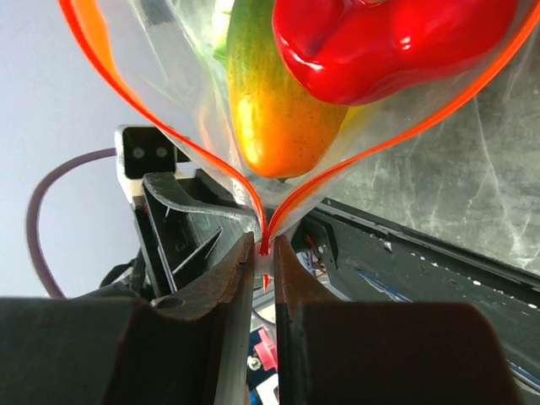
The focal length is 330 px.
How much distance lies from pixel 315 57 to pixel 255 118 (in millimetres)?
48

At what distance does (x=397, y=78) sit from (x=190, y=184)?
6.31 inches

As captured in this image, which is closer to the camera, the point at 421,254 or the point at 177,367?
the point at 177,367

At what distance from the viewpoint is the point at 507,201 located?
194 millimetres

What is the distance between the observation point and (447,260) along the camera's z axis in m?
0.261

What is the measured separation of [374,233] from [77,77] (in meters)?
0.626

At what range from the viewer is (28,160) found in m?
0.631

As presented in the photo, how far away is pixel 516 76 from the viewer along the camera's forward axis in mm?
163

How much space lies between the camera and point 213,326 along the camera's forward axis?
6.1cm

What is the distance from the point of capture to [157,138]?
26.8 centimetres

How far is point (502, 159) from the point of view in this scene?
0.187 meters

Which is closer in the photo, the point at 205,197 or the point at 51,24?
the point at 205,197

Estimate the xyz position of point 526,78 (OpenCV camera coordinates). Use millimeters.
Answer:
(122, -60, 159)

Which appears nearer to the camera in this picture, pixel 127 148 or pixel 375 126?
pixel 375 126

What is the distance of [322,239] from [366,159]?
175 millimetres

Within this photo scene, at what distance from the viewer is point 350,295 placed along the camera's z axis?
17.90 inches

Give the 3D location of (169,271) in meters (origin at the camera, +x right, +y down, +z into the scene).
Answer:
(-0.067, 0.044, 0.206)

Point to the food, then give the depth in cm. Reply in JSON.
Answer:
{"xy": [387, 38], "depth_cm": 11.4}

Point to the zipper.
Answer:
(85,34)
